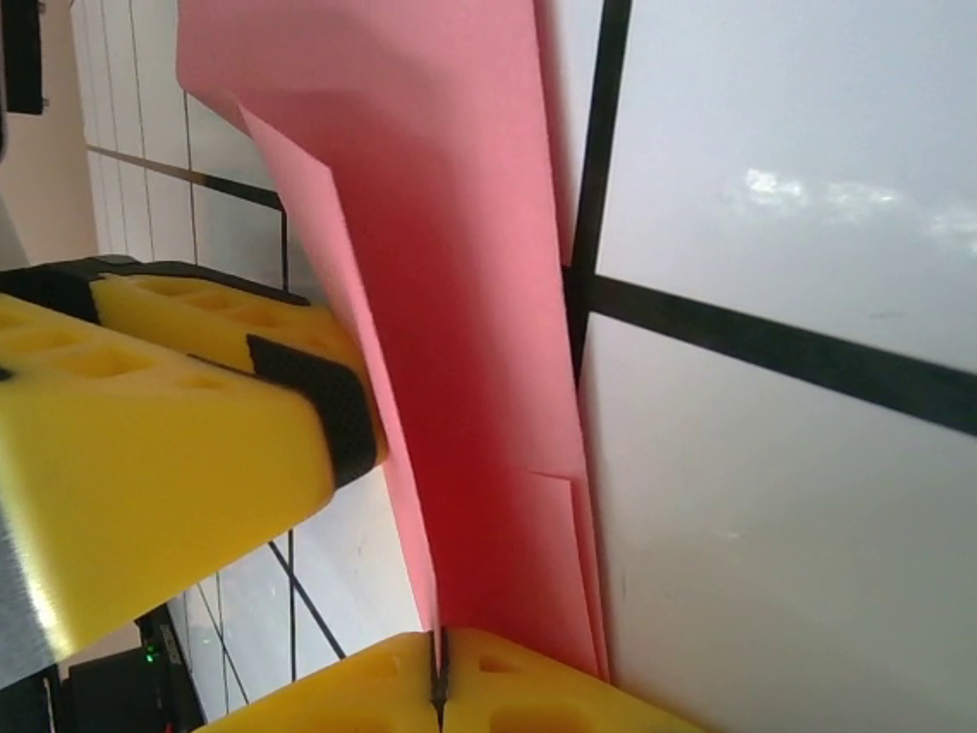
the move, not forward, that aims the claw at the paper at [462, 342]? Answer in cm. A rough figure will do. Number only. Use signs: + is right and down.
0, -4
